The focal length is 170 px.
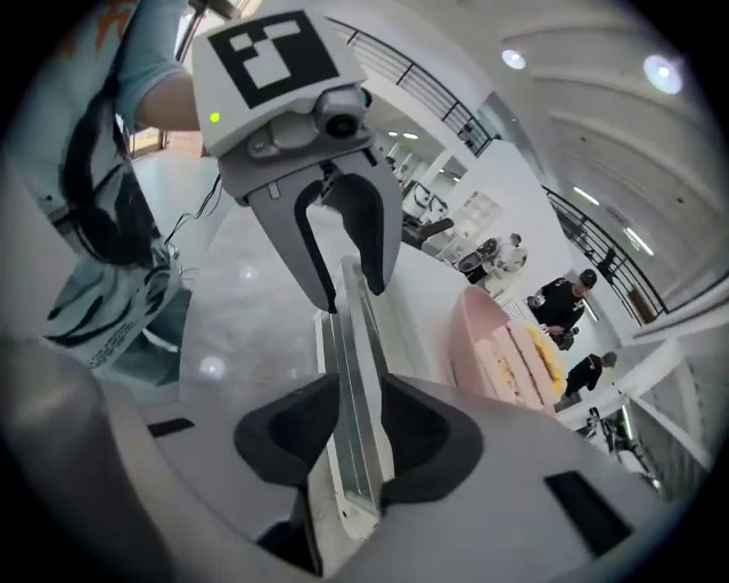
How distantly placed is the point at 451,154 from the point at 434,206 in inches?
65.75

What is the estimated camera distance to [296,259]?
108 mm

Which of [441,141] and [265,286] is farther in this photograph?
[441,141]

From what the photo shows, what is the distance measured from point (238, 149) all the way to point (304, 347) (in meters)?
0.353

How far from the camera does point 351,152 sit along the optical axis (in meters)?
0.098

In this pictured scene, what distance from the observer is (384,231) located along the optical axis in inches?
5.00

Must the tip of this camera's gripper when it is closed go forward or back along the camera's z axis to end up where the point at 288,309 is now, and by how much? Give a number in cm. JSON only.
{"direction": "forward", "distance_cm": 27.9}

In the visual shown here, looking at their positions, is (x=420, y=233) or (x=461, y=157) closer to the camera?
(x=420, y=233)

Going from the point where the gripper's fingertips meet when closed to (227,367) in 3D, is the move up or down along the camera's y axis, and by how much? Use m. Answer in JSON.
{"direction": "down", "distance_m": 0.084}

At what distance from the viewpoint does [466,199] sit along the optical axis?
3.844 metres

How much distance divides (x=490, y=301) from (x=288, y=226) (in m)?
0.251

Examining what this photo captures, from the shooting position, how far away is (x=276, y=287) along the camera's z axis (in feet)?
1.309

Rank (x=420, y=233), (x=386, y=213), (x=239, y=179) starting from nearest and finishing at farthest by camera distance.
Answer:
1. (x=239, y=179)
2. (x=386, y=213)
3. (x=420, y=233)

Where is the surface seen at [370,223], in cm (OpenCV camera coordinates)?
(0.6, -5.4, 13.2)

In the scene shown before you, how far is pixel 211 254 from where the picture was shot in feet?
1.131

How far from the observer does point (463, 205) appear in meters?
3.927

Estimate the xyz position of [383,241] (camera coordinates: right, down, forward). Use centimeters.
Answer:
(1.5, -3.8, 12.9)

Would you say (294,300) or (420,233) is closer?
(294,300)

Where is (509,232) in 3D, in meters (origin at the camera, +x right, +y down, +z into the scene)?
(3.082, -1.222, 2.869)

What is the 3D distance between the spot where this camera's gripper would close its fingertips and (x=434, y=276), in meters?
0.201

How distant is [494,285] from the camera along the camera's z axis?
282.7 cm

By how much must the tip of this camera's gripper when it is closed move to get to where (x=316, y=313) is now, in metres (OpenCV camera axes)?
(-0.107, 0.003, 0.298)

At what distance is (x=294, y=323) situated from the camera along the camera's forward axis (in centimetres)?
37.2

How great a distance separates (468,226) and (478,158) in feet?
7.506

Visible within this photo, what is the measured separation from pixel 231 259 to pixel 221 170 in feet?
1.288

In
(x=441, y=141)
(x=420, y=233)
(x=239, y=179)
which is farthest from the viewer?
(x=441, y=141)

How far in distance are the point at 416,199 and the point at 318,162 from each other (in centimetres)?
481.8
